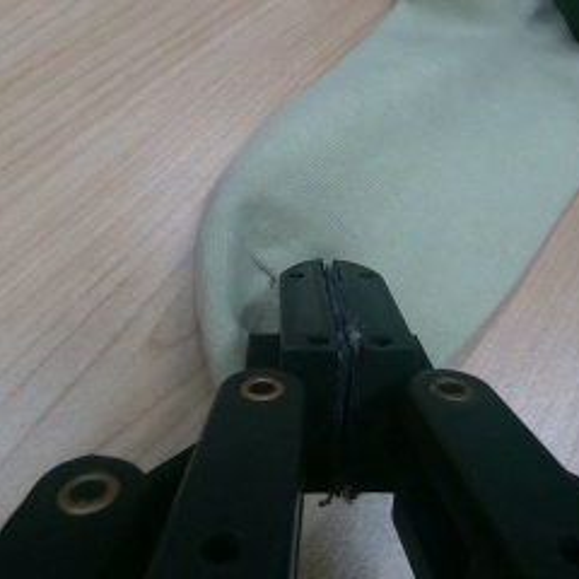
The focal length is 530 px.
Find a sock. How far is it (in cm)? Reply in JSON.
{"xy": [413, 172], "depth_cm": 13.3}
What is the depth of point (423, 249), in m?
0.123
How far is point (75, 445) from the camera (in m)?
0.099
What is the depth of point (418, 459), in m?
0.068
